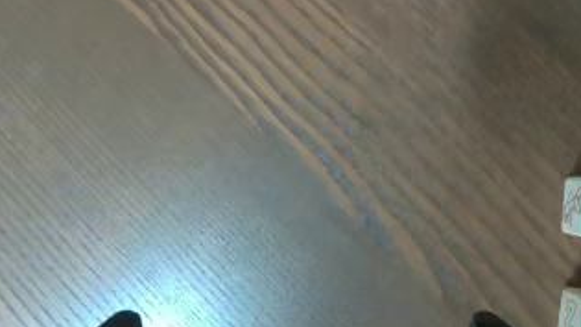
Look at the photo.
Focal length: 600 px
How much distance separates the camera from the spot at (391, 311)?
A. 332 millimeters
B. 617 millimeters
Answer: A
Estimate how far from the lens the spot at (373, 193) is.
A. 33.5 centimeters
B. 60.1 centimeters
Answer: A
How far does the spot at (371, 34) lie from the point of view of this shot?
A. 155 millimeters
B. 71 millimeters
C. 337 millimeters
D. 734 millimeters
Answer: C
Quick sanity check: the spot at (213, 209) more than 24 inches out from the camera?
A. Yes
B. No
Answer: B
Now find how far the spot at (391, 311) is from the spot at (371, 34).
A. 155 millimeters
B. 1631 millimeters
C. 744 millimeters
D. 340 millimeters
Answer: A
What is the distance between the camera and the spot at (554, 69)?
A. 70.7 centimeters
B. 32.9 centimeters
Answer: B
